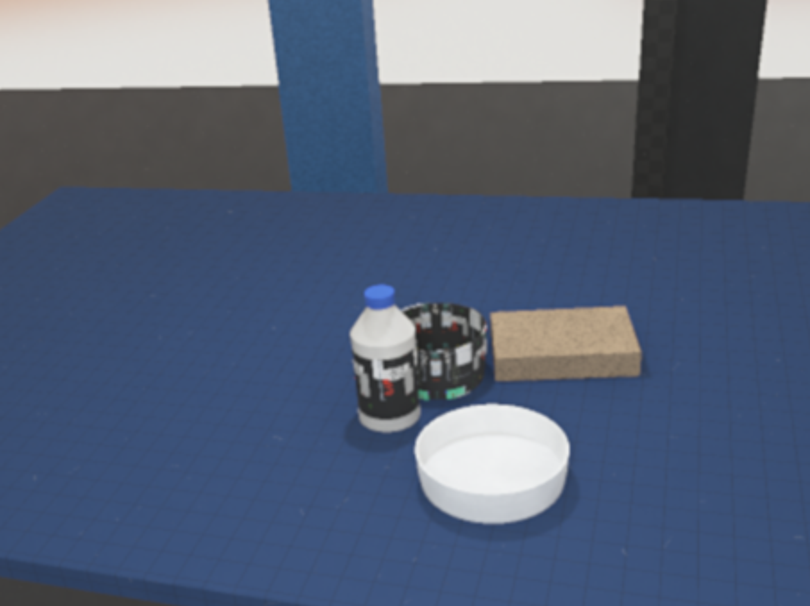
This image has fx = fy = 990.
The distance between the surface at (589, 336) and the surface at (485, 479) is 262 millimeters.
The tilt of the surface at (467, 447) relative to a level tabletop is 0°.
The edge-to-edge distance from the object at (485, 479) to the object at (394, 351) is 52 millimeters.
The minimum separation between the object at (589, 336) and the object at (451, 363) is 9 millimeters.
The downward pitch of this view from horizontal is 27°.
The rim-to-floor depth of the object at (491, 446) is 30 millimeters.
